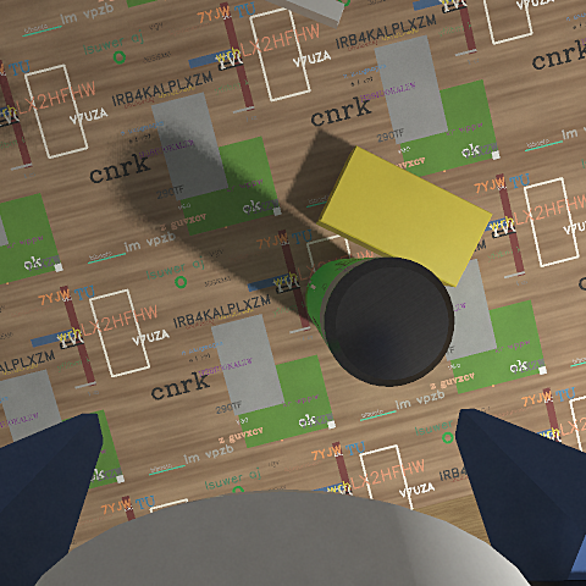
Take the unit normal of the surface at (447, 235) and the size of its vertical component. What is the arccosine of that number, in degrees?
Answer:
approximately 0 deg
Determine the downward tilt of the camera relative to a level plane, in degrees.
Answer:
approximately 86 deg
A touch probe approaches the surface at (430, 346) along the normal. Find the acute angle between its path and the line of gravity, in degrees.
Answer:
approximately 0 deg
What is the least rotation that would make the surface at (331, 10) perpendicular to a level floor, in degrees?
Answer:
approximately 89 deg
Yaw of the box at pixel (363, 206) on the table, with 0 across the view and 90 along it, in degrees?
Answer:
approximately 26 deg
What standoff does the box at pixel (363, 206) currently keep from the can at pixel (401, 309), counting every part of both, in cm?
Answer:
approximately 1 centimeter
